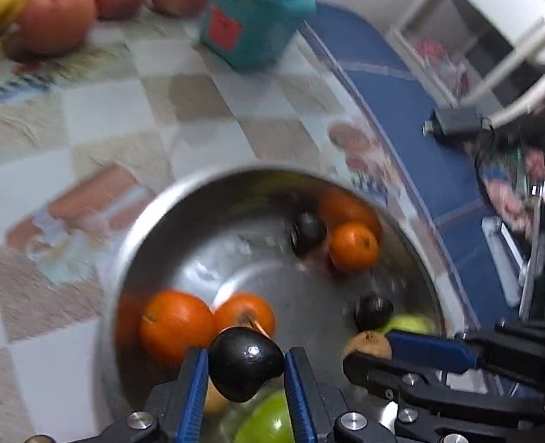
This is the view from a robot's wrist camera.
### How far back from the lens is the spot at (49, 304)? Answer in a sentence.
The spot at (49, 304) sits about 162 millimetres away.

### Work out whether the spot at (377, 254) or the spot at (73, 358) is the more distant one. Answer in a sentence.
That would be the spot at (377, 254).

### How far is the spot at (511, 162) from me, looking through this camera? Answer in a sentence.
The spot at (511, 162) sits about 478 millimetres away.

